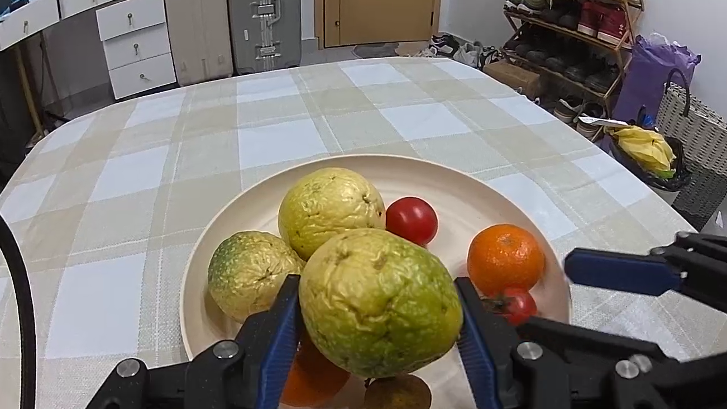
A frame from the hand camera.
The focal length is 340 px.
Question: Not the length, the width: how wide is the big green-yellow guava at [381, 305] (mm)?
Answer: roughly 45 mm

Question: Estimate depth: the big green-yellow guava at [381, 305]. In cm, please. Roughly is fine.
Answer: roughly 8 cm

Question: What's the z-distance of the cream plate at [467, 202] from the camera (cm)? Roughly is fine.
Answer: roughly 21 cm

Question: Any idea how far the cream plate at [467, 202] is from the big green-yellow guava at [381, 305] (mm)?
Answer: roughly 140 mm

